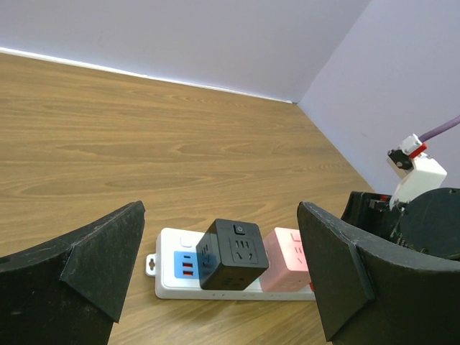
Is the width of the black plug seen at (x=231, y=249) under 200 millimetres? Yes.
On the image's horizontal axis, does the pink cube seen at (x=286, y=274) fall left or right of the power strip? Right.
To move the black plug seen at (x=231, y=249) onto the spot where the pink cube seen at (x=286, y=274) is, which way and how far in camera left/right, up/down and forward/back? Right 63 millimetres, down 35 millimetres, forward 22 millimetres.
